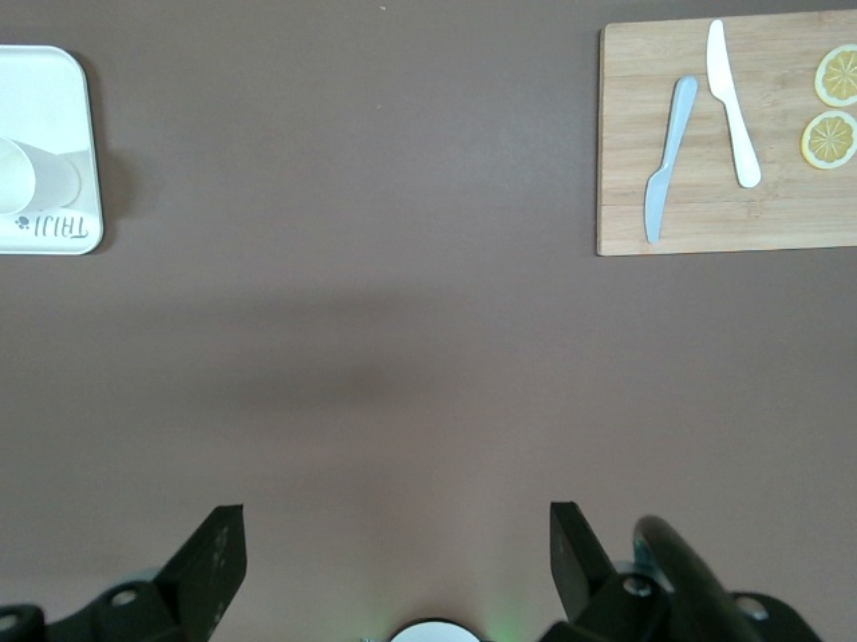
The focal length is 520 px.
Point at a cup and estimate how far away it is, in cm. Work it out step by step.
Pixel: (40, 181)
Edges: (40, 149), (40, 209)
Apparent size = 209 − 149 = 60 px
Real size ≈ 6.1 cm
Distance from the camera = focal length × real size ÷ apparent size = 520 × 6.1 ÷ 60 = 52.9 cm
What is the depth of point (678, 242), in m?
0.58
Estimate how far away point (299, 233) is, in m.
0.59
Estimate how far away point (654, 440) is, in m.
0.63
